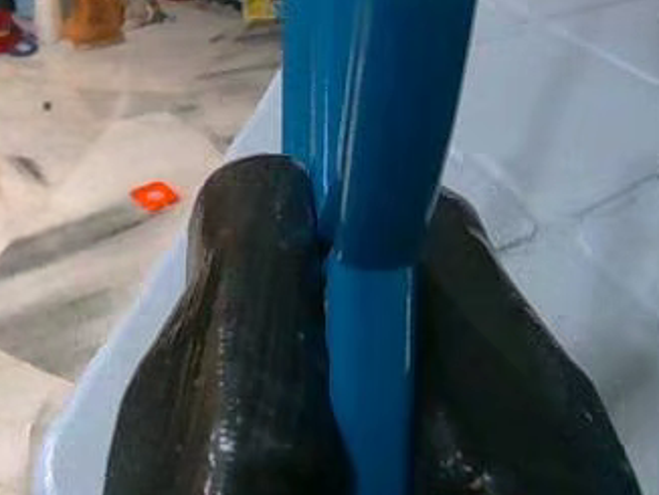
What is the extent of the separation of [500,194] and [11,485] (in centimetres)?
90.0

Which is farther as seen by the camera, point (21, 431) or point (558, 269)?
point (21, 431)

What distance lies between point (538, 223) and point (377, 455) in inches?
8.07

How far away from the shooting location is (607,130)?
0.314 m

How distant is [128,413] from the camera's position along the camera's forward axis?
0.069 meters

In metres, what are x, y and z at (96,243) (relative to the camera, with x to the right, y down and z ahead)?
(-0.386, -0.008, 1.357)

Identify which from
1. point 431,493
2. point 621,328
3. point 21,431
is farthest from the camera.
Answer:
point 21,431

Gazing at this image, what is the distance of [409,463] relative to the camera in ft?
0.207

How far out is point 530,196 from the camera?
0.880 ft

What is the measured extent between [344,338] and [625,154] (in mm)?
260

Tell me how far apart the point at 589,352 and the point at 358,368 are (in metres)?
0.165

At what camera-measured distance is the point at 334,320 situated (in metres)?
0.066

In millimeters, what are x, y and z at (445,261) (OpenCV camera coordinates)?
(10, 1, 74)

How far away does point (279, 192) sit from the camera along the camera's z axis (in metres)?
0.081

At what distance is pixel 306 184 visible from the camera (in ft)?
0.281

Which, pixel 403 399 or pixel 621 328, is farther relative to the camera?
pixel 621 328

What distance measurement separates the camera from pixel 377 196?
6.3 centimetres

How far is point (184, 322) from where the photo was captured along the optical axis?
0.072 metres

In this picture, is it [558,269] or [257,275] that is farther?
[558,269]

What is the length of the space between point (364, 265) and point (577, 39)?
353 millimetres

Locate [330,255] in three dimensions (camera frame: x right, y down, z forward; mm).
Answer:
(0, 1, 70)

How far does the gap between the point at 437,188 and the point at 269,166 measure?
1.07 inches

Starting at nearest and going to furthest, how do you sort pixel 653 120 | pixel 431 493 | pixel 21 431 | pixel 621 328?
pixel 431 493
pixel 621 328
pixel 653 120
pixel 21 431
